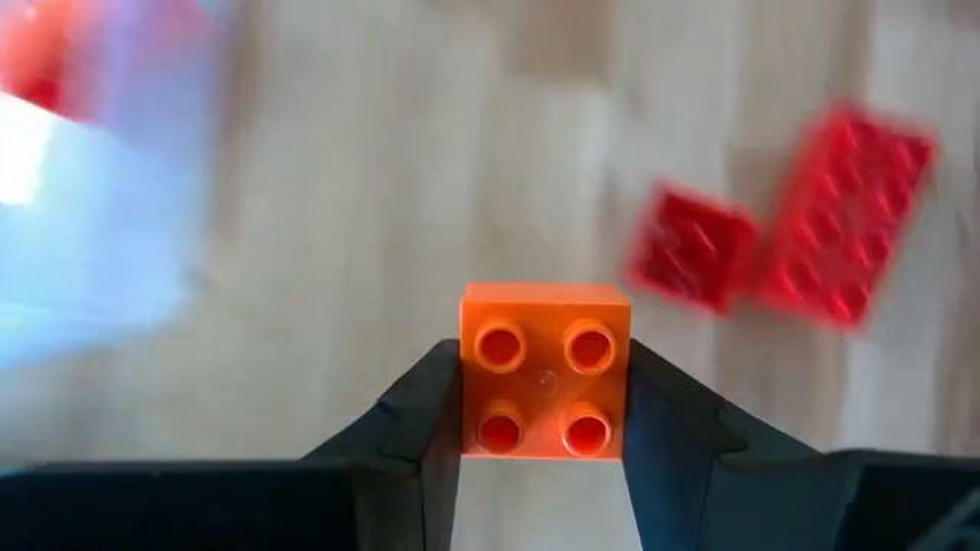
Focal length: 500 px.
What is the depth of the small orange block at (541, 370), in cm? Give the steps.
True size ~ 3.0 cm
Endpoints: (463, 369), (627, 372)
Size in pixels = sqrt((627 - 463)**2 + (372 - 369)**2) = 164 px
Depth = focal length * true size / size in pixels = 500 * 3.0 / 164 = 9.1 cm
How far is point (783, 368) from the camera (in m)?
0.165
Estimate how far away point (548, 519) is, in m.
0.169
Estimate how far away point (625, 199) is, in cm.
17.3
